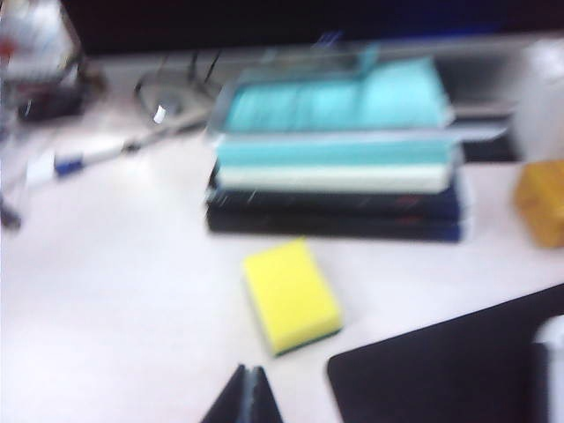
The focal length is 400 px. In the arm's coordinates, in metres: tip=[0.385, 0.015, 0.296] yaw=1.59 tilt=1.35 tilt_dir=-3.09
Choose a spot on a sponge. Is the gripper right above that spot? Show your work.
Sponge: at (296, 306)
Spot straight below the gripper: below the image
Error right in the image ~ -0.013 m
Error up in the image ~ 0.171 m
Image right, in the arm's axes = (cos(yaw), sin(yaw)) = (cos(1.59), sin(1.59)) = (-0.019, 1.000)
Image up, in the arm's axes = (-sin(yaw), cos(yaw)) = (-1.000, -0.019)
Move = error right * image right + error up * image up = -0.013 * (-0.019, 1.000) + 0.171 * (-1.000, -0.019) = (-0.171, -0.016) m
Target = tip + move = (0.385, 0.015) + (-0.171, -0.016) = (0.214, -0.001) m
Distance to move = sqrt((-0.171)**2 + (-0.016)**2) = 0.172 m
Lined up (within 0.02 m)? 0.172 >= 0.02, so no
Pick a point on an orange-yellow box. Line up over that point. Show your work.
Orange-yellow box: at (539, 193)
Spot straight below the gripper: below the image
Error right in the image ~ 0.238 m
Error up in the image ~ 0.276 m
Image right, in the arm's axes = (cos(yaw), sin(yaw)) = (cos(1.59), sin(1.59)) = (-0.019, 1.000)
Image up, in the arm's axes = (-sin(yaw), cos(yaw)) = (-1.000, -0.019)
Move = error right * image right + error up * image up = 0.238 * (-0.019, 1.000) + 0.276 * (-1.000, -0.019) = (-0.281, 0.233) m
Target = tip + move = (0.385, 0.015) + (-0.281, 0.233) = (0.104, 0.248) m
Distance to move = sqrt((-0.281)**2 + 0.233**2) = 0.365 m
Already lined up (within 0.02 m)? 0.365 >= 0.02, so no
